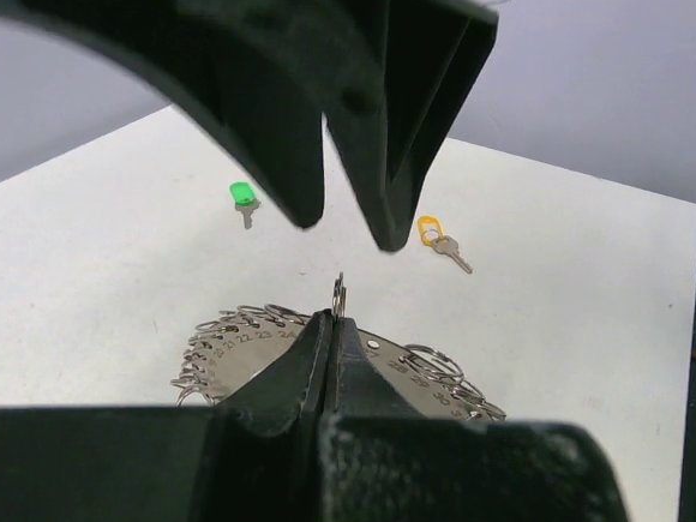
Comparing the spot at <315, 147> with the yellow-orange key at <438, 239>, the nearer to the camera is the spot at <315, 147>.
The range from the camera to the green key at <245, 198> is 20.3 inches.
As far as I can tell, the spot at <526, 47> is 22.6 inches from the camera.
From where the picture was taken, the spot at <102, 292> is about 16.1 inches away.
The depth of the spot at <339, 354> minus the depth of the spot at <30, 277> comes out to -12.4 inches.
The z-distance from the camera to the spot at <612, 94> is 21.8 inches.
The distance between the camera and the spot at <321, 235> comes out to 18.6 inches.
